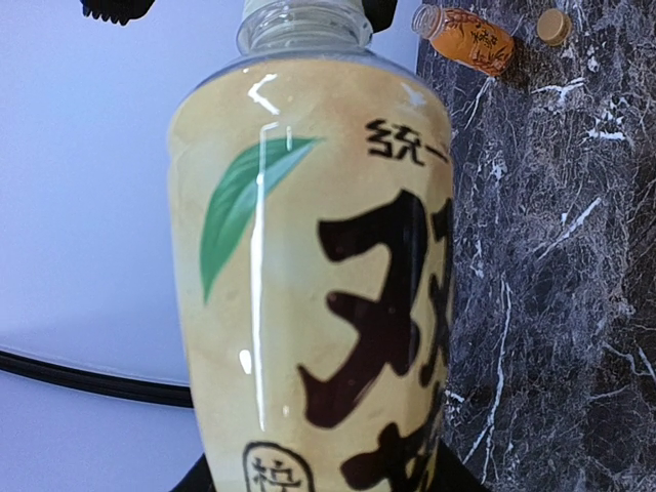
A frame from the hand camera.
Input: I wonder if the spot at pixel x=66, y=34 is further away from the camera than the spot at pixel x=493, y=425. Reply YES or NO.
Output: YES
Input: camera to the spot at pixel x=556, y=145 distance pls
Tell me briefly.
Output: I'd estimate 26.8 cm.
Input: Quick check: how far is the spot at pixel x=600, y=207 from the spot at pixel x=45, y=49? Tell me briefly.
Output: My estimate is 83.2 cm.
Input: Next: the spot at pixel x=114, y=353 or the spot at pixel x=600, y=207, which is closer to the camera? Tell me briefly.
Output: The spot at pixel x=600, y=207 is closer.
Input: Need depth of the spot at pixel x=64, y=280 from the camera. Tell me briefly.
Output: It's roughly 51.1 cm from the lens.
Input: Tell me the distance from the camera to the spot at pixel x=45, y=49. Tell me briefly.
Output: It's roughly 43.9 cm from the lens.
